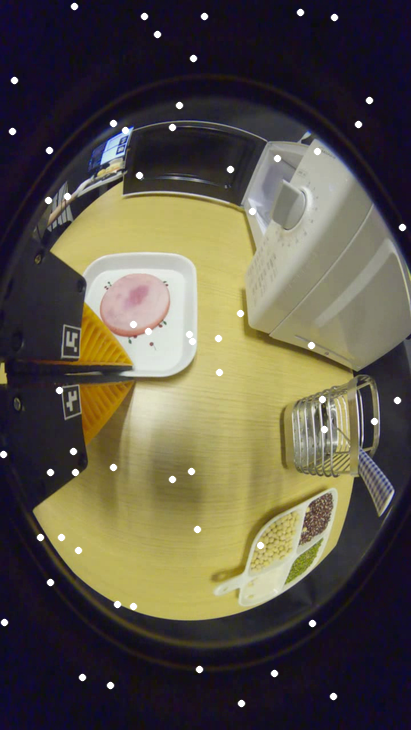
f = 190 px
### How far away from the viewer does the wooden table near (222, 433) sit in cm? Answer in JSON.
{"estimate_cm": 14.3}

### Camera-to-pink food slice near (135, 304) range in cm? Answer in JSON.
{"estimate_cm": 15.3}

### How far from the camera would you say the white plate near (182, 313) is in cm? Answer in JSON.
{"estimate_cm": 16.9}

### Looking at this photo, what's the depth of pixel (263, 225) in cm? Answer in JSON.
{"estimate_cm": 22.4}

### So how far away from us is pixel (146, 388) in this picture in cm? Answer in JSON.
{"estimate_cm": 14.1}

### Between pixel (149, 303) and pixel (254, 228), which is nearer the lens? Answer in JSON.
{"estimate": "pixel (149, 303)"}

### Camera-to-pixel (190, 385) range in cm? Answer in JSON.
{"estimate_cm": 15.1}

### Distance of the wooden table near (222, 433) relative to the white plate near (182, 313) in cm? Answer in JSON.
{"estimate_cm": 11.7}

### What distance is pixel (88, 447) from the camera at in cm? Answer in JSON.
{"estimate_cm": 11.2}

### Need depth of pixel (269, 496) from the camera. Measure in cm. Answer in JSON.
{"estimate_cm": 12.9}

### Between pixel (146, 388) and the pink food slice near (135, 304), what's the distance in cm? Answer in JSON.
{"estimate_cm": 7.9}

